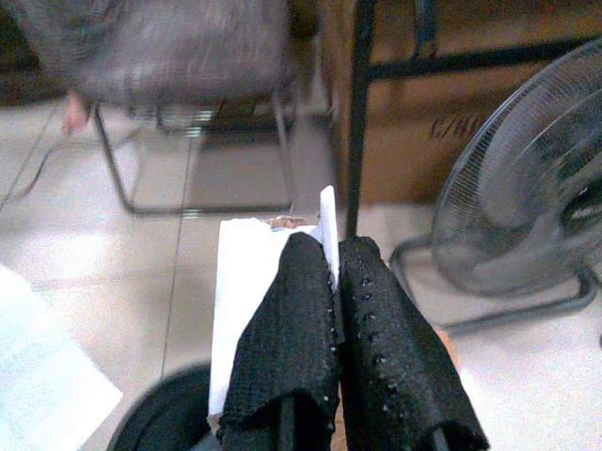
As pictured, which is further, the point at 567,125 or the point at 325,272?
the point at 567,125

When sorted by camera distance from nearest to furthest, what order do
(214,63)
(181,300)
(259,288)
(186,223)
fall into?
(259,288) < (214,63) < (181,300) < (186,223)

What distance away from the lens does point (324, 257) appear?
0.285ft

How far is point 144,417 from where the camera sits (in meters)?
0.51

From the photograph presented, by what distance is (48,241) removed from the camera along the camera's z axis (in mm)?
976

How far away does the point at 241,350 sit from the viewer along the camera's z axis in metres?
0.06

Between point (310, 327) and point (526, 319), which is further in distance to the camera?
point (526, 319)

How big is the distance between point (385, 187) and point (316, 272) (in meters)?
0.88

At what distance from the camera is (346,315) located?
0.231 ft

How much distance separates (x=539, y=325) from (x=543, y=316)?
2.2 cm

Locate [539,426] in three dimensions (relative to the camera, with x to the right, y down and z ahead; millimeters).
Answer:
(418, 362, 672)

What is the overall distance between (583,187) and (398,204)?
0.45 m

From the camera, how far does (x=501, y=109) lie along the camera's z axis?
47.6 cm

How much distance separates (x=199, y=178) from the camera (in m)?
1.08

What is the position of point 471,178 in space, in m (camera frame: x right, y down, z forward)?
(0.230, -0.058, 0.517)

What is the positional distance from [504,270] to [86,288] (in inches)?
34.80

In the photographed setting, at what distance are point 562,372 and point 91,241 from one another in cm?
108.3

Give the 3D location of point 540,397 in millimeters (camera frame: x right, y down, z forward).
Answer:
(437, 325, 699)

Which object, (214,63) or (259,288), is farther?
(214,63)

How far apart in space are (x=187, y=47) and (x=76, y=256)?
22.73 inches

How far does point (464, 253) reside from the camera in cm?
60.2

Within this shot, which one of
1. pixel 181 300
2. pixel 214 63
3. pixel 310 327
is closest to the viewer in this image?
pixel 310 327

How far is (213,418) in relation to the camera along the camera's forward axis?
0.249 ft
